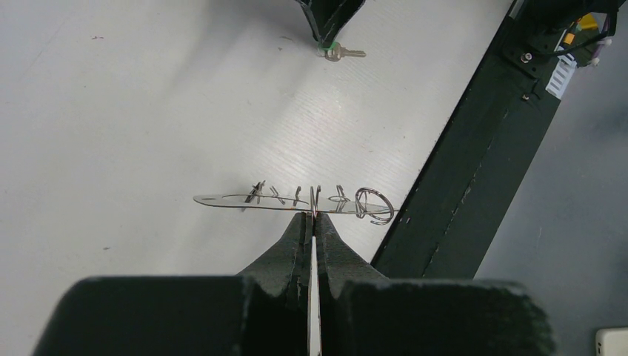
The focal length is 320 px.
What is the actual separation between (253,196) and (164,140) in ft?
0.397

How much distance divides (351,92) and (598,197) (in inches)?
15.44

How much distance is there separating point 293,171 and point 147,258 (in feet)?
0.630

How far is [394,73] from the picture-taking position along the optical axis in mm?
416

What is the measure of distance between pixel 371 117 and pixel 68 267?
1.269ft

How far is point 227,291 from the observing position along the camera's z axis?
0.033m

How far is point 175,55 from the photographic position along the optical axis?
0.375 meters

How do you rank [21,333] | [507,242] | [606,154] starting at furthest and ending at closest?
[606,154]
[507,242]
[21,333]

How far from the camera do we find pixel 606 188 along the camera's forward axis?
1.516ft

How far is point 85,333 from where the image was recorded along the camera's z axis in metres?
0.030

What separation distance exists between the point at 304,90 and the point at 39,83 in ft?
0.964

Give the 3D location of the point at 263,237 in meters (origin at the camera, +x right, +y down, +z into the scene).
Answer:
(-0.066, 0.067, 0.380)

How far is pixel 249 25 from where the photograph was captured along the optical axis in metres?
0.390

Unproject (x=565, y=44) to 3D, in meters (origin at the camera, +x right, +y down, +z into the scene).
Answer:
(0.367, -0.203, 0.473)

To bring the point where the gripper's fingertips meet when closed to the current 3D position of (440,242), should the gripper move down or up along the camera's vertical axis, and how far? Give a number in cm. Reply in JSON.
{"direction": "down", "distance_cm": 6.1}

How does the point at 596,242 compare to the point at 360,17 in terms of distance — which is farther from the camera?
the point at 596,242

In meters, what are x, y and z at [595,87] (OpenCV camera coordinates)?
(0.407, -0.137, 0.466)

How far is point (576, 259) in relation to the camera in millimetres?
448

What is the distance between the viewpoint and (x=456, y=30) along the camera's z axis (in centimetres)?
43.3

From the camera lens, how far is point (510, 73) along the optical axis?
0.444 m

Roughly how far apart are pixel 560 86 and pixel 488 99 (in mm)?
120

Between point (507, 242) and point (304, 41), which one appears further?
point (507, 242)

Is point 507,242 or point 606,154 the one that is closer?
point 507,242

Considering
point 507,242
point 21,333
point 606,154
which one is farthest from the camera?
point 606,154

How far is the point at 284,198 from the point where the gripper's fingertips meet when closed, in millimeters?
238

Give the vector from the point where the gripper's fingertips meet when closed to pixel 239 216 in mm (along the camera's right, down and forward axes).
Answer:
(-91, 23, 228)

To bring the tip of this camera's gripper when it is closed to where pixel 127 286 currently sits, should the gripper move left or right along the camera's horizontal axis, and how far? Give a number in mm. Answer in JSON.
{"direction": "left", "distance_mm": 19}
